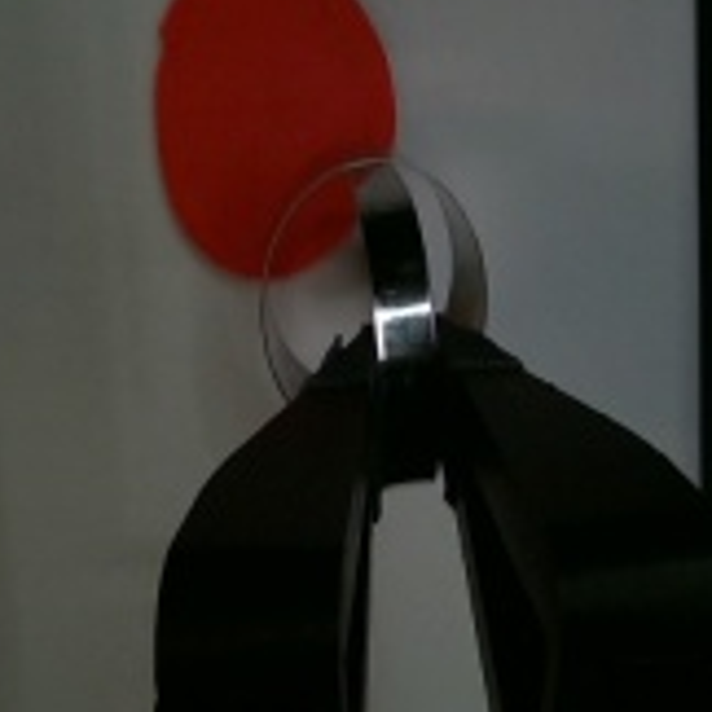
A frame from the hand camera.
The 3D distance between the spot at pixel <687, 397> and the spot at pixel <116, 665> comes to 22.2 cm.
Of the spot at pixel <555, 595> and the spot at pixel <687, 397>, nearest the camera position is the spot at pixel <555, 595>.
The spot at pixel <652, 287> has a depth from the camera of 24.8 cm.
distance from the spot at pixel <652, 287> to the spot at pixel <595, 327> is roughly 2.4 cm
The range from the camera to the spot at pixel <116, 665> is 25.6 cm.
